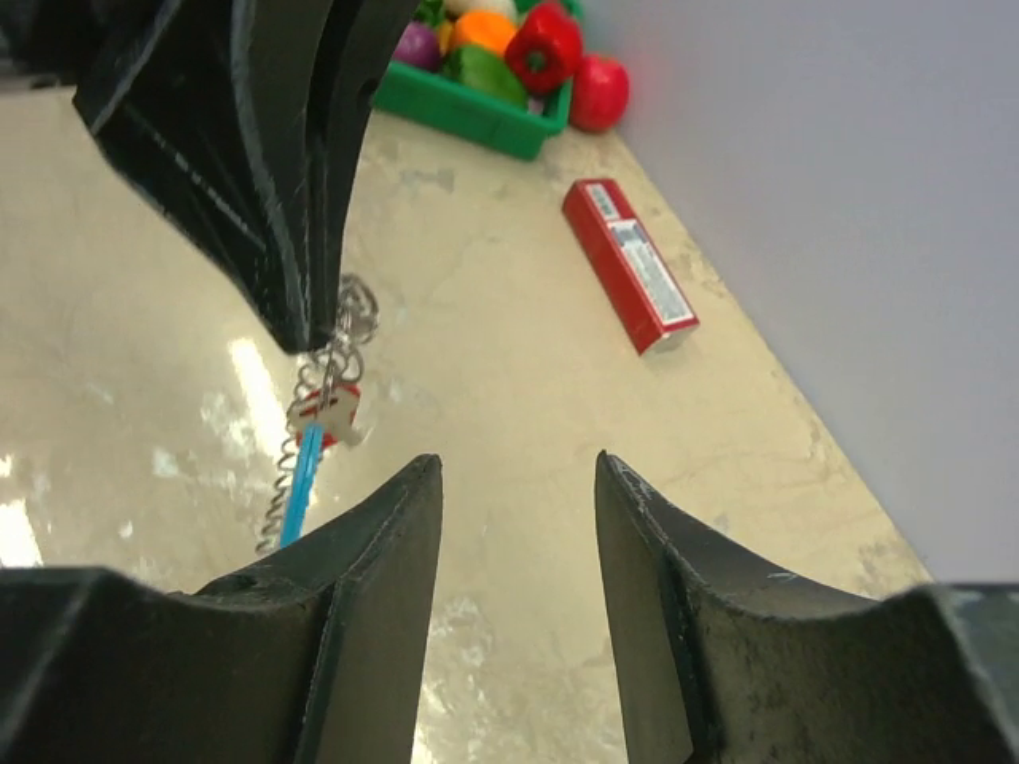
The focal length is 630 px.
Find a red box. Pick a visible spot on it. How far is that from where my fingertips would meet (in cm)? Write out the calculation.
Where the fingertips would meet: at (516, 467), depth ~ 14.9 cm
Red box: at (656, 314), depth ~ 57.4 cm
Ahead = object depth - fingertip depth = 57.4 - 14.9 = 42.5 cm
Right of the fingertips ~ 12.5 cm
Down from the fingertips ~ -8.9 cm
Total distance = sqrt(ahead**2 + right**2 + down**2) = sqrt(42.5**2 + 12.5**2 + (-8.9)**2) = 45.2 cm
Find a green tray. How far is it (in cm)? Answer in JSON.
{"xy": [422, 96], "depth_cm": 61.0}
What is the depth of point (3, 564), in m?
0.370
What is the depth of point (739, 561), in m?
0.084
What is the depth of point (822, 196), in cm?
57.0
